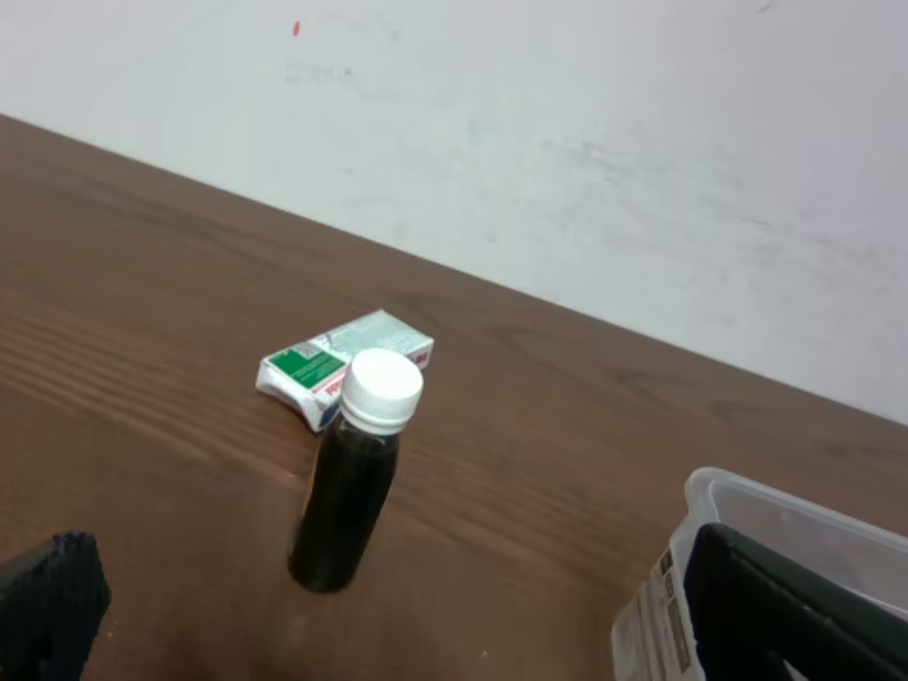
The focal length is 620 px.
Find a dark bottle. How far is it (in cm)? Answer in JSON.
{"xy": [383, 384], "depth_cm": 23.0}
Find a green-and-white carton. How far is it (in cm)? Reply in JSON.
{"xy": [303, 371], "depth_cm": 35.9}
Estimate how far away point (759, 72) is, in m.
0.489
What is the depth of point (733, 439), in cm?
49.6
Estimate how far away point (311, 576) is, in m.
0.272
